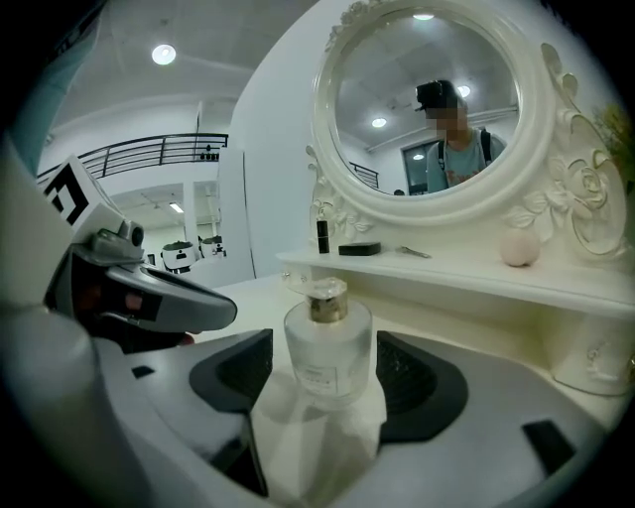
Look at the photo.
**Question:** Quick one: the surface at (200, 174) nearer the lens than the surface at (320, 277)?
A: Yes B: No
**Answer:** B

**Question:** In terms of distance to the camera, which is greater: the surface at (425, 274) or the surface at (454, 317)?
A: the surface at (425, 274) B: the surface at (454, 317)
**Answer:** B

**Question:** What distance is the surface at (358, 184) from the camera at?
A: 53.7 centimeters B: 30.0 centimeters
**Answer:** B

**Question:** Checking: how far is the surface at (380, 289) from my camera right now?
A: 28.9 centimeters B: 50.9 centimeters C: 157.6 centimeters D: 89.5 centimeters
**Answer:** A

**Question:** How far back from the lens is the surface at (218, 171)?
A: 37.0 centimeters B: 66.2 centimeters C: 118.4 centimeters
**Answer:** C

**Question:** Compute the norm of the vector from the surface at (200, 174) to the surface at (358, 184).
A: 172.9 centimeters B: 361.0 centimeters
**Answer:** B

